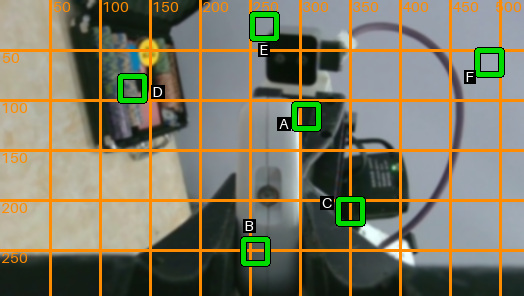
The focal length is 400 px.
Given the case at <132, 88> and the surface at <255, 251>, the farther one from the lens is the case at <132, 88>.
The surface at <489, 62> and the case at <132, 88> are 68.3 centimeters apart.
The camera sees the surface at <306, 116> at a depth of 28.1 centimeters.
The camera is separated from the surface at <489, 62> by 78.7 centimeters.
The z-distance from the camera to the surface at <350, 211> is 35.4 centimeters.
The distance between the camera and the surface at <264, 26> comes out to 85.4 centimeters.
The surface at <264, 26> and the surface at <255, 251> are 80.9 centimeters apart.
